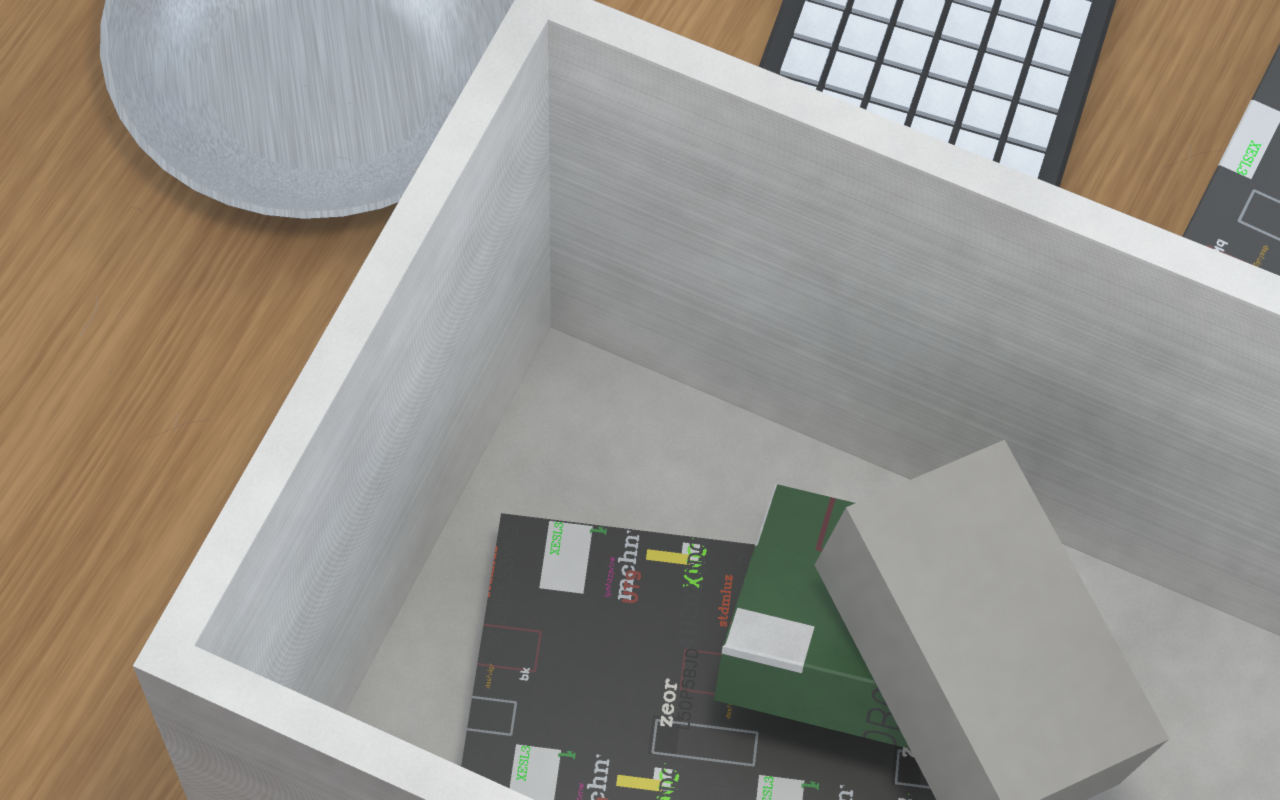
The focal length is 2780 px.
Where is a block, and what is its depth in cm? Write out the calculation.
Pixel: (986, 637)
Opposite edges: (883, 697), (1087, 591)
Apparent size = √((1087 - 883)² + (697 - 591)²) = 230 px
True size ≈ 7.9 cm
Distance = focal length · true size / apparent size = 2780 · 7.9 / 230 = 95.5 cm
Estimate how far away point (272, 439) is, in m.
0.820
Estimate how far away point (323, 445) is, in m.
0.836
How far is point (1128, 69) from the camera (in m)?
1.142
